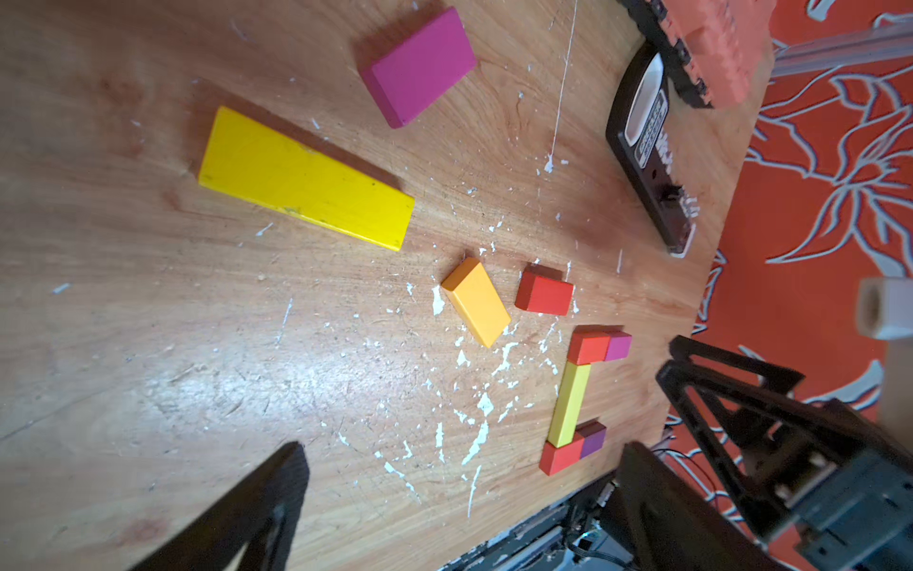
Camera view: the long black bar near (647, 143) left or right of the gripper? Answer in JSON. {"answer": "right"}
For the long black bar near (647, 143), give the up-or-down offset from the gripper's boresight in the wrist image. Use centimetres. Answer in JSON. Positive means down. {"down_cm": -5.4}
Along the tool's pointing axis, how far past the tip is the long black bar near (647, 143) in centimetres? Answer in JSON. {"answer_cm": 28.4}
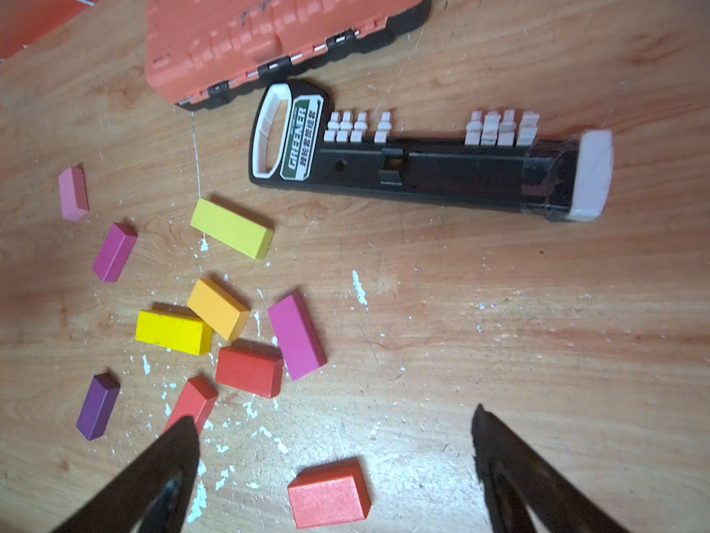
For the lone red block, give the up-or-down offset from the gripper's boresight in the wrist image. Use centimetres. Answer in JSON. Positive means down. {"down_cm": 15.7}
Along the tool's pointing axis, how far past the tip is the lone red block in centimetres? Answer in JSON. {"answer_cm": 6.4}
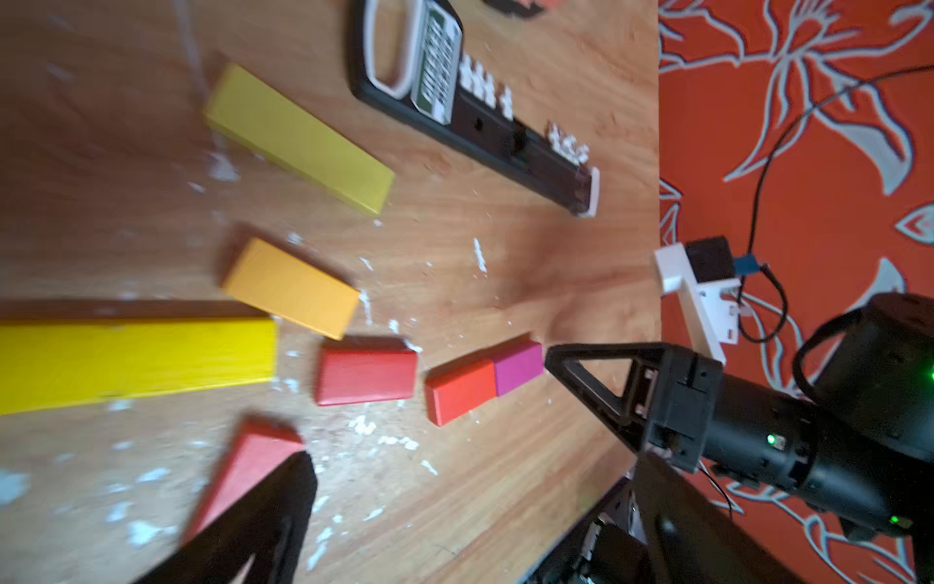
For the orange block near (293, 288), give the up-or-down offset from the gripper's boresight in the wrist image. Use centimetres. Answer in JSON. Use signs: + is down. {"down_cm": -0.8}
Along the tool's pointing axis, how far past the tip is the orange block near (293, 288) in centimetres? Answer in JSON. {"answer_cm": 8.9}
